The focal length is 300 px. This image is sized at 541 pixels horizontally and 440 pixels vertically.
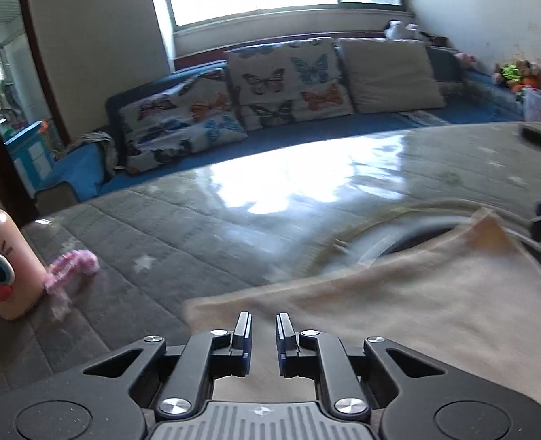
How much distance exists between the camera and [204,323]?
18.6 centimetres

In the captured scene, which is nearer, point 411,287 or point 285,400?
point 285,400

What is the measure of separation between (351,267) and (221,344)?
0.498 ft

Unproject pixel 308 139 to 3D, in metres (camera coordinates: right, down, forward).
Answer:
(0.167, -0.358, 1.301)

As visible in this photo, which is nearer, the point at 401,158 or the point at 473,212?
the point at 473,212

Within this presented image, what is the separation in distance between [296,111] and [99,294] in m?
1.425

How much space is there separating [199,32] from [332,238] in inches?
89.52

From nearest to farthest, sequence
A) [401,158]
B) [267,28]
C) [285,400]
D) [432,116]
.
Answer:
[285,400] < [401,158] < [432,116] < [267,28]

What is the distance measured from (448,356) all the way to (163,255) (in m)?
0.252

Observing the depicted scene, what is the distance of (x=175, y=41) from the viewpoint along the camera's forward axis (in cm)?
190.9

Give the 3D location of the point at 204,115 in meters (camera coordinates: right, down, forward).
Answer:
(-0.326, -0.531, 1.436)

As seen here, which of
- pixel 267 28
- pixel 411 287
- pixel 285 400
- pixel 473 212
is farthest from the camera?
pixel 267 28

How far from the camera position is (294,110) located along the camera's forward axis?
4.873 feet

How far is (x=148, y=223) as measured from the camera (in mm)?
323

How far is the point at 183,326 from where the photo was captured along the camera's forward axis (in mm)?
203

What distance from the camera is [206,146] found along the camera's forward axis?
1.355 meters

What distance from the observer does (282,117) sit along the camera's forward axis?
1489 mm

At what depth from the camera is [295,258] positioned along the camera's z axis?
0.244 meters

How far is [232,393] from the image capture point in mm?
155

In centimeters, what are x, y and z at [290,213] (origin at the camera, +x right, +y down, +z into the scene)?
(2.0, -0.7, 29.8)

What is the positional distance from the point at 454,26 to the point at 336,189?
7.812 feet

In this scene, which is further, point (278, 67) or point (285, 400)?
point (278, 67)

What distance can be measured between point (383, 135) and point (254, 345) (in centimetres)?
37.8
